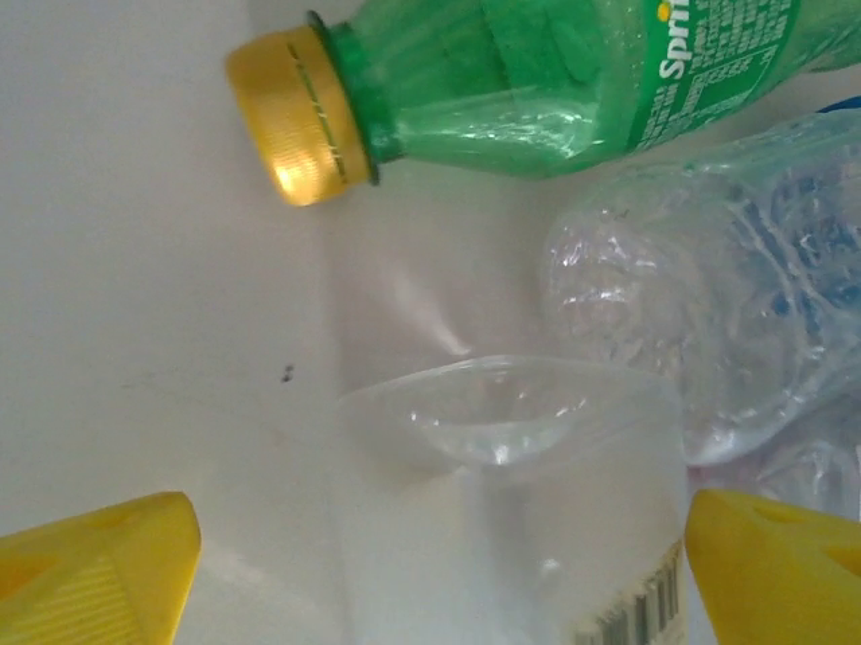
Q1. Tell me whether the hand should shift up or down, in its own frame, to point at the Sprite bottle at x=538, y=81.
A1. up

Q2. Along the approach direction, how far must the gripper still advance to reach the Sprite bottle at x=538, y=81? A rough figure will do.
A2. about 1 inch

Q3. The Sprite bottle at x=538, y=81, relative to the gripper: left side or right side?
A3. right

